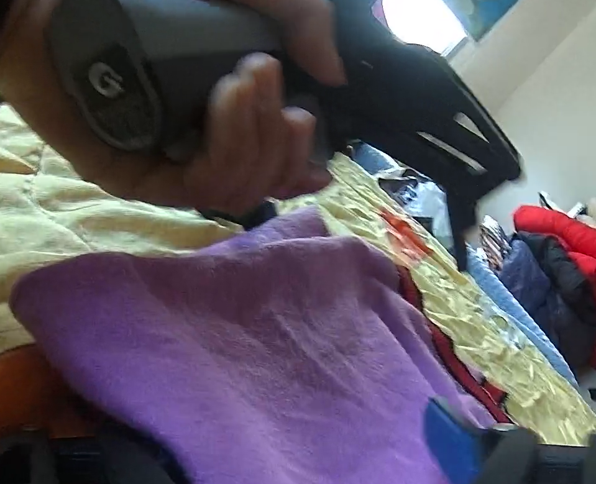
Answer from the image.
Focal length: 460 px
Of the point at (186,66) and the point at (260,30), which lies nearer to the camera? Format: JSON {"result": "point at (186,66)"}
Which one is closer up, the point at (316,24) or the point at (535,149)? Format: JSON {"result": "point at (316,24)"}
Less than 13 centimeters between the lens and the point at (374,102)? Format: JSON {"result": false}
